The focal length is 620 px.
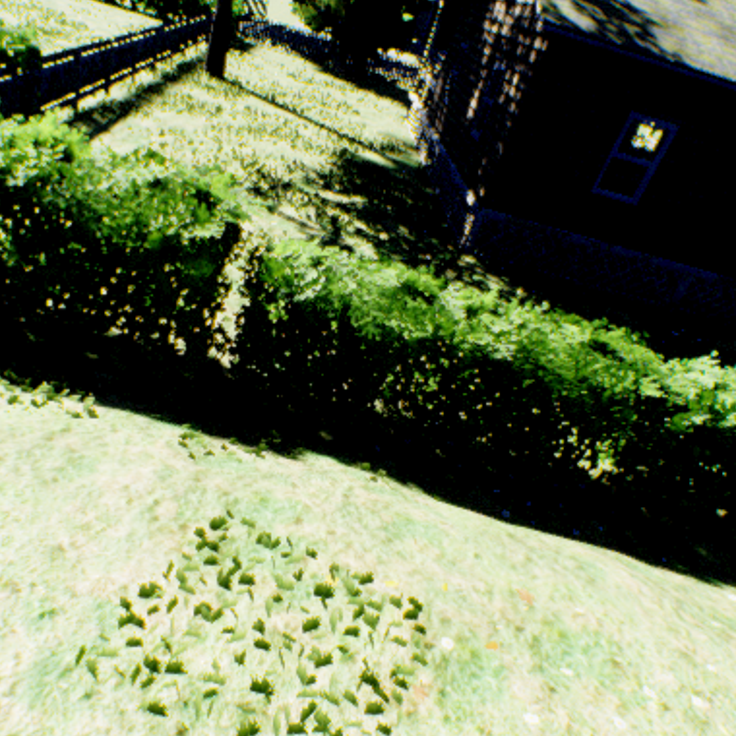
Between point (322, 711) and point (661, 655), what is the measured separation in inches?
94.5

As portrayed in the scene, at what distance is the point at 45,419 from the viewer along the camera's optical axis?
502 centimetres

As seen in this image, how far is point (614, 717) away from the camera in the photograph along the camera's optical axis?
328 cm

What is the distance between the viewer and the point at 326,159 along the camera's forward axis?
1766 centimetres

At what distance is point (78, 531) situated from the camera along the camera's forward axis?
12.0 feet

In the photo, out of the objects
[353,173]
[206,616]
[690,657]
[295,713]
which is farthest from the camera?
[353,173]

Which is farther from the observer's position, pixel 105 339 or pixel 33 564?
pixel 105 339

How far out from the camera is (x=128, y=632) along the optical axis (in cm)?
305

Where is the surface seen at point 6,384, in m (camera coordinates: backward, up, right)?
(-5.32, -0.16, -3.29)

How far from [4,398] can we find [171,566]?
9.62 ft

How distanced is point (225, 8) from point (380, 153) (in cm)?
819

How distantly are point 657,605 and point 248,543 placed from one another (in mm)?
3160

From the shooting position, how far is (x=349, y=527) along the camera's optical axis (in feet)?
14.6

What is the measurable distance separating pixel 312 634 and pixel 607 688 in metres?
1.72

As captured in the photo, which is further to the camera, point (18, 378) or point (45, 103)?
point (45, 103)

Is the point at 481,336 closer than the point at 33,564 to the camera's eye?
No

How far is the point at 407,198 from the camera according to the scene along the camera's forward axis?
16593 mm

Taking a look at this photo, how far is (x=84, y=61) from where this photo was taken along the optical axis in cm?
1459

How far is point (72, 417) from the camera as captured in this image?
521 centimetres

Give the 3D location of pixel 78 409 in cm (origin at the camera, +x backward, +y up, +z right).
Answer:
(-542, -39, -267)

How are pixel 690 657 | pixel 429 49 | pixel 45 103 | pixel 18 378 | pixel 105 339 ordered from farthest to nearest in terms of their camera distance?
pixel 429 49
pixel 45 103
pixel 105 339
pixel 18 378
pixel 690 657

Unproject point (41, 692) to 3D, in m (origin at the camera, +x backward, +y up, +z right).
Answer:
(-2.61, -1.48, -1.49)

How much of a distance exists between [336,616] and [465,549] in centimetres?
159
